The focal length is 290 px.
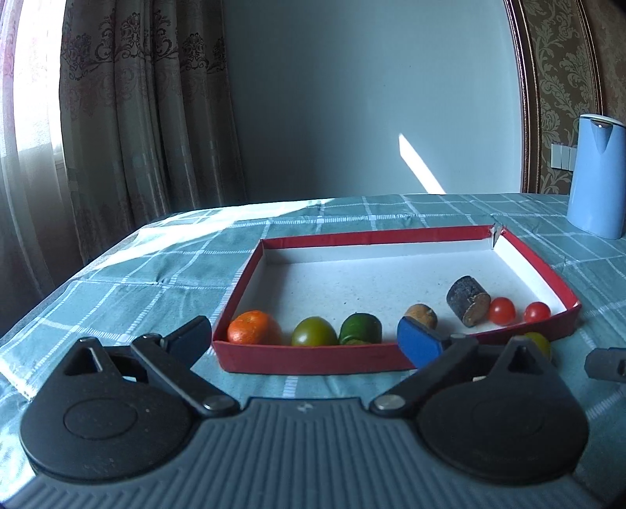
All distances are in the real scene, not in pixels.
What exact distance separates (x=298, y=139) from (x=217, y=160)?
14.30 inches

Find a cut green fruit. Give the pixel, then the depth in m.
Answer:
[360,328], 0.201 m

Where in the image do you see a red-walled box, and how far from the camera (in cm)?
(313, 358), 18.9 cm

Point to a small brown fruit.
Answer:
[422,315]

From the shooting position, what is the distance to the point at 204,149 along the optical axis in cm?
113.0

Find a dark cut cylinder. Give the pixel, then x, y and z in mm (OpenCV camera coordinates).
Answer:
[467, 299], at (137, 43, 215)

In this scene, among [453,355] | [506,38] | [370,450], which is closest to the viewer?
[370,450]

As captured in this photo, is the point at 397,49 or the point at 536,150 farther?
the point at 397,49

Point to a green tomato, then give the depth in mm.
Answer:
[314,332], 201 mm

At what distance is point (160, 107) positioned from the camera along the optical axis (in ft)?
2.81

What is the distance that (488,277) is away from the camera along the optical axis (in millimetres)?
283

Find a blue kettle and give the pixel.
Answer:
[596, 176]

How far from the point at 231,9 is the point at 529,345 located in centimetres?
156.7

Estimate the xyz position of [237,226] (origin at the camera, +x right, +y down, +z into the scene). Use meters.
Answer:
(-0.122, -0.039, 0.520)

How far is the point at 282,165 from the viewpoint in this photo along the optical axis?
49.62 inches

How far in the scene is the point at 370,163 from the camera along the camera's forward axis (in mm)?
1125

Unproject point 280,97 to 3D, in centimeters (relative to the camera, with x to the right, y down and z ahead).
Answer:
(-10.4, -64.9, 114.1)

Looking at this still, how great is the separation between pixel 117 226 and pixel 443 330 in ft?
3.04

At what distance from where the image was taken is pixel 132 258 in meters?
0.44

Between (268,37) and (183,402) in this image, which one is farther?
(268,37)

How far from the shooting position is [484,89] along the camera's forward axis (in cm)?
82.3

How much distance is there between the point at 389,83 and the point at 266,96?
0.53 m

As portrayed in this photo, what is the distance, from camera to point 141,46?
2.166ft
